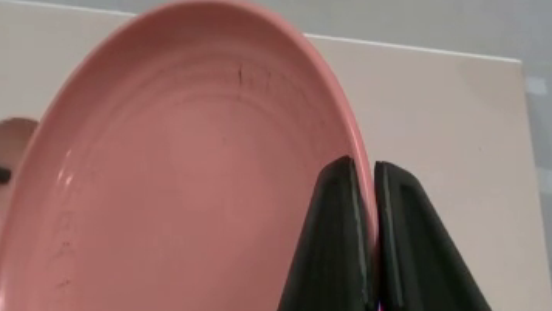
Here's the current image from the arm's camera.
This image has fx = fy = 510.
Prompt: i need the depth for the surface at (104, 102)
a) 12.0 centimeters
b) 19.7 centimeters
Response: b) 19.7 centimeters

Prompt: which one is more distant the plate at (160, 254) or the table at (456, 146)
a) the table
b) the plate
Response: a) the table

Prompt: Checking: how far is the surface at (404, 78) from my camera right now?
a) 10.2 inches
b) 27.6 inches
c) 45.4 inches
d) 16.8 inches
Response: b) 27.6 inches

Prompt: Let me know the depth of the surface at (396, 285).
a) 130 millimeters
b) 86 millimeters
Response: b) 86 millimeters

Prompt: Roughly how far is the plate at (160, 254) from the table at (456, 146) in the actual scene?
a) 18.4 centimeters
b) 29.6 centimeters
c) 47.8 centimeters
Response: c) 47.8 centimeters

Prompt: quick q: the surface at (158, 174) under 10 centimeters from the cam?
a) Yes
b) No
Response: b) No

